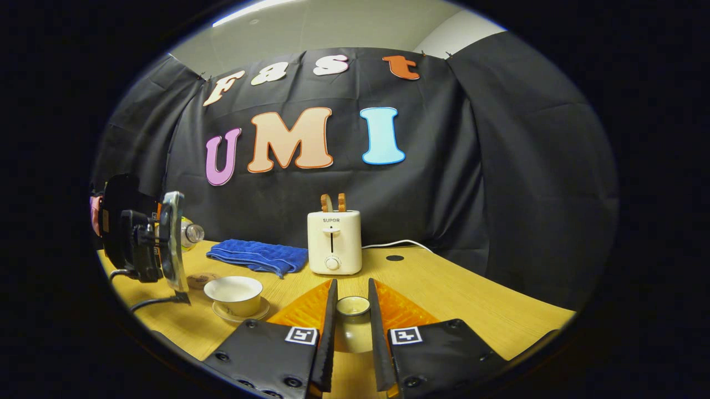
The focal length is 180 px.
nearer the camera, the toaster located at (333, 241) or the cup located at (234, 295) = cup
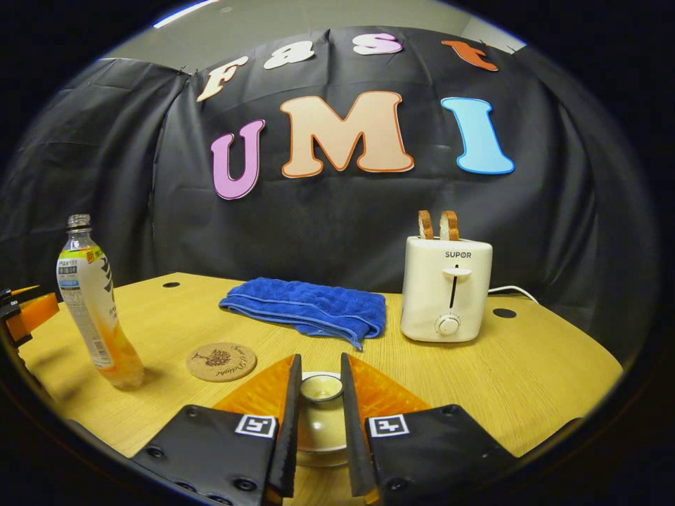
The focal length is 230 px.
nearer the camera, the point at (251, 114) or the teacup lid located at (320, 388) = teacup lid located at (320, 388)
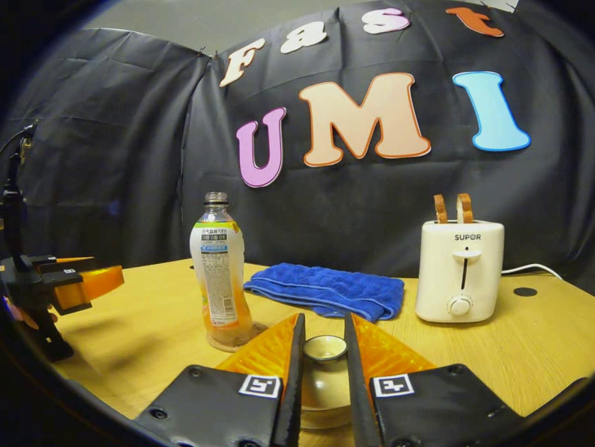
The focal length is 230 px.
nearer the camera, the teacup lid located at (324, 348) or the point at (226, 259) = teacup lid located at (324, 348)
